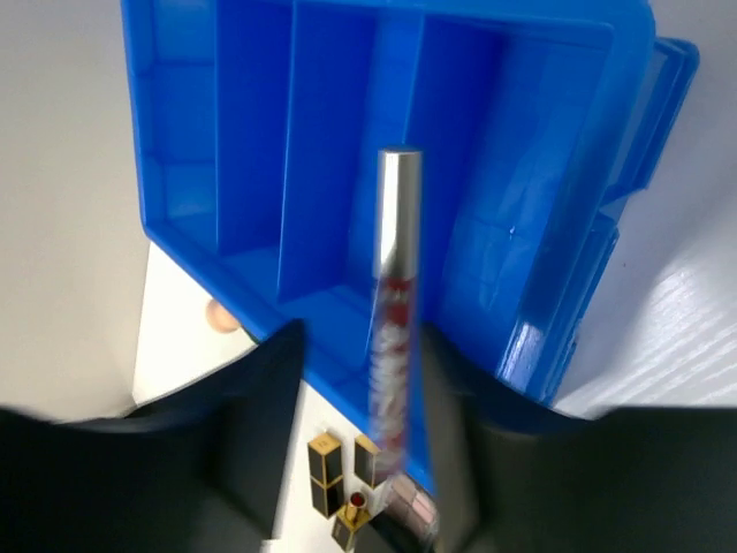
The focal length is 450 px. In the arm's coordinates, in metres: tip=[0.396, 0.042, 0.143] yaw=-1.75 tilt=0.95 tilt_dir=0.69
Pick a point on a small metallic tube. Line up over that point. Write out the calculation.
Small metallic tube: at (400, 164)
Going straight down, the gripper lands at: (384, 322)
Offset right in the picture ~ 0.008 m
Offset up in the picture ~ 0.053 m
Picture right, in the arm's axes = (cos(yaw), sin(yaw)) = (cos(-1.75), sin(-1.75)) = (-0.178, -0.984)
Picture up, in the arm's axes = (-sin(yaw), cos(yaw)) = (0.984, -0.178)
Move = offset right * picture right + offset up * picture up = 0.008 * (-0.178, -0.984) + 0.053 * (0.984, -0.178) = (0.051, -0.017) m
Goal = tip + move = (0.396, 0.042) + (0.051, -0.017) = (0.447, 0.025) m
Distance to move = sqrt(0.051**2 + (-0.017)**2) = 0.054 m
Lined up to begin with (within 0.02 m)? 0.054 >= 0.02, so no
